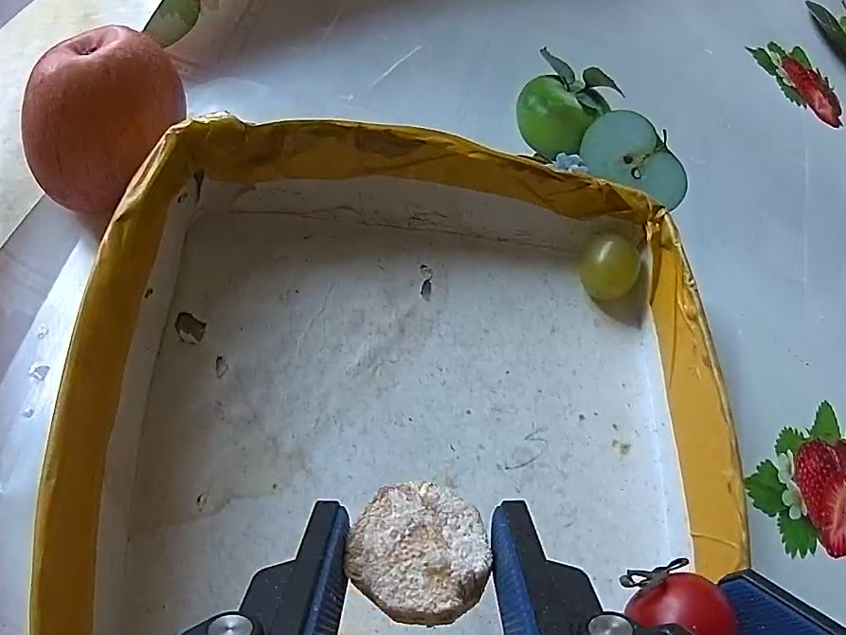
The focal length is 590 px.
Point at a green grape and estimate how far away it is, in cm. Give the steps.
Position in the image: (607, 261)
Endpoints: (610, 234), (610, 299)
Apparent size = 299 - 234 = 65 px
True size ≈ 2.5 cm
Depth = focal length × true size / apparent size = 590 × 2.5 / 65 = 22.7 cm
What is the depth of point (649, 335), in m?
0.215
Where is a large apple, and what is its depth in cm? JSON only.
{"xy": [102, 94], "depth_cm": 16.5}
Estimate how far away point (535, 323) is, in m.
0.214
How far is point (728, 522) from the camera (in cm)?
15.9
